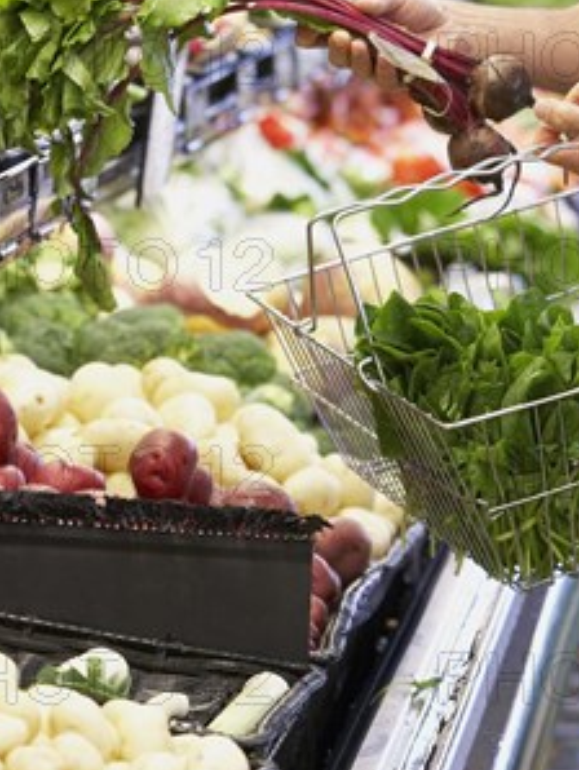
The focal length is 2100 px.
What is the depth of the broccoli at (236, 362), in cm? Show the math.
Edges: (191, 341), (277, 372)
Actual span: about 15.7 cm
Span in the image = sqrt((277 - 191)^2 + (372 - 341)^2) = 91 px
Depth = focal length * actual span / span in the image = 2100 * 15.7 / 91 = 362.3 cm
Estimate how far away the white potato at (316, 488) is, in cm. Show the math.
Edges: (284, 490), (343, 490)
Actual span: about 8.6 cm
Span in the image = 343 - 284 = 59 px
Depth = focal length * actual span / span in the image = 2100 * 8.6 / 59 = 306.1 cm
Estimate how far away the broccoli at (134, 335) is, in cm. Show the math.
Edges: (67, 353), (187, 331)
Actual span: about 20.3 cm
Span in the image = sqrt((187 - 67)^2 + (353 - 331)^2) = 122 px
Depth = focal length * actual span / span in the image = 2100 * 20.3 / 122 = 349.4 cm
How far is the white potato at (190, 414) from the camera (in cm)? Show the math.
Edges: (157, 416), (215, 416)
Actual span: about 8.8 cm
Span in the image = 215 - 157 = 58 px
Depth = focal length * actual span / span in the image = 2100 * 8.8 / 58 = 318.6 cm
